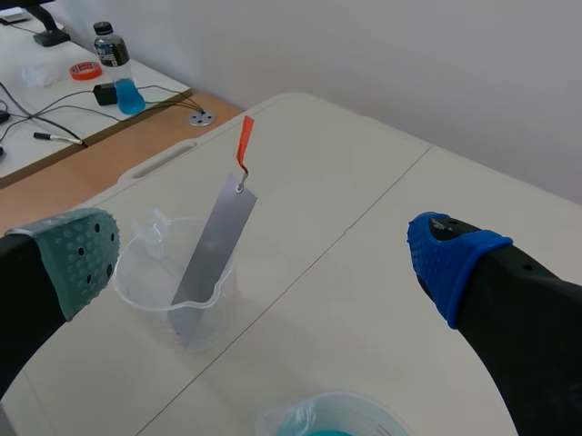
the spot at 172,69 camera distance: 43.1 in.
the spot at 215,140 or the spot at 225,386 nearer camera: The spot at 225,386.
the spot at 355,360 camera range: 12.0 in.
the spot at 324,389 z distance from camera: 11.4 in.
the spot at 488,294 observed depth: 3.2 in.
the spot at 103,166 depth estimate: 32.4 in.
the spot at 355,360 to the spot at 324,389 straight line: 1.4 in.
